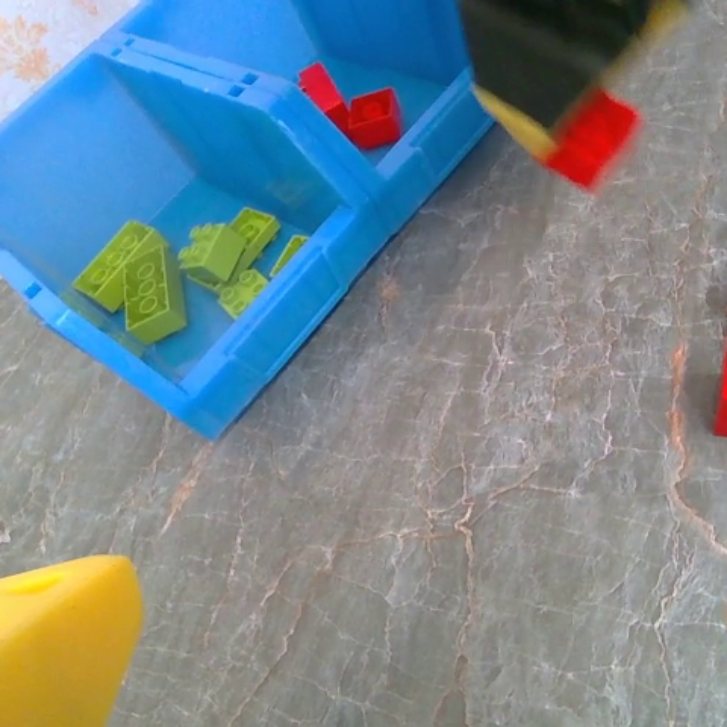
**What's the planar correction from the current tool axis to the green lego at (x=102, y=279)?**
Left by 0.228 metres and down by 0.052 metres

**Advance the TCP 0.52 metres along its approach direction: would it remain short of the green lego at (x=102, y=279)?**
No

